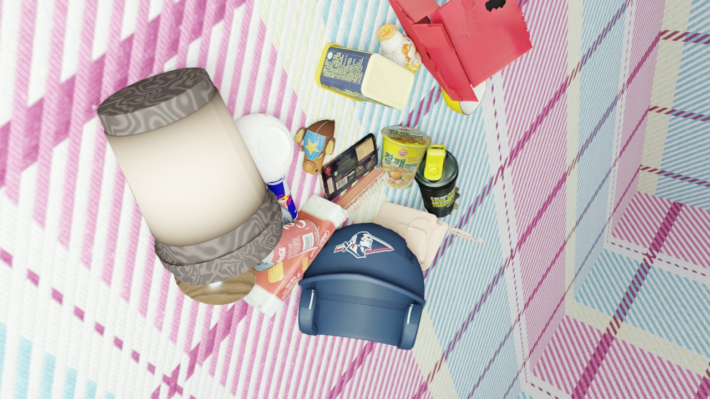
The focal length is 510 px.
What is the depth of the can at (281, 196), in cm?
84.5
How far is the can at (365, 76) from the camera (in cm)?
85.6
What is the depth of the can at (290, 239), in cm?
80.6
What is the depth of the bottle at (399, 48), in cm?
92.7
